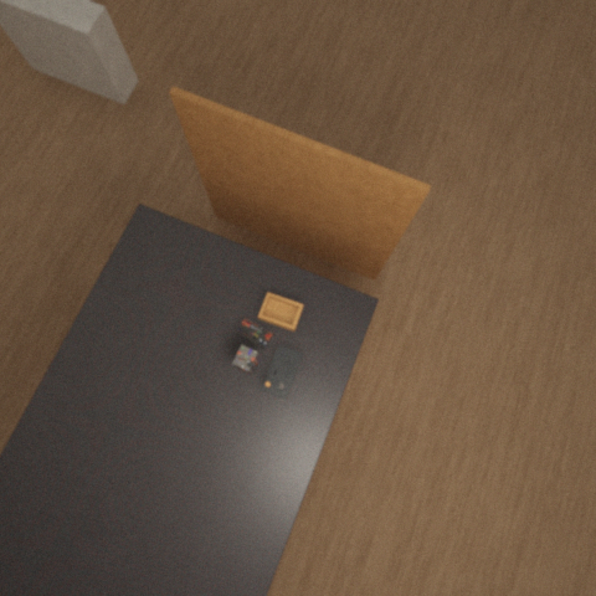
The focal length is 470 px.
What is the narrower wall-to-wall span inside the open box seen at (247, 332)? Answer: 0.032 m
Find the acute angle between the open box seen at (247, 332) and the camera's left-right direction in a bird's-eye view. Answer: 30 degrees
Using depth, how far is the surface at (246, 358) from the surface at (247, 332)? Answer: 0.123 m
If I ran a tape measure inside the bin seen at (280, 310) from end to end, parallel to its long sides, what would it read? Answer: 0.076 m
